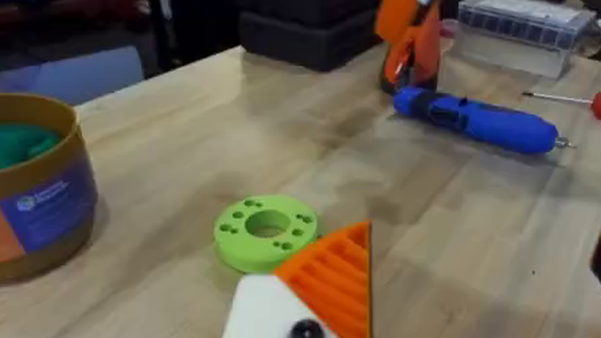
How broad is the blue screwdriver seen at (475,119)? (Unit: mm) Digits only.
43

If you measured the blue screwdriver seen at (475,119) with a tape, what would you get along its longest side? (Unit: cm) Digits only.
20.7

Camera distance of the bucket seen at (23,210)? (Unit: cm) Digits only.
34.0

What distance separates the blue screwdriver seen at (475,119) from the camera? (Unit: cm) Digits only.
58.2

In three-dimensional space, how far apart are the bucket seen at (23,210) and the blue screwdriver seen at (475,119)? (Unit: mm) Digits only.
454

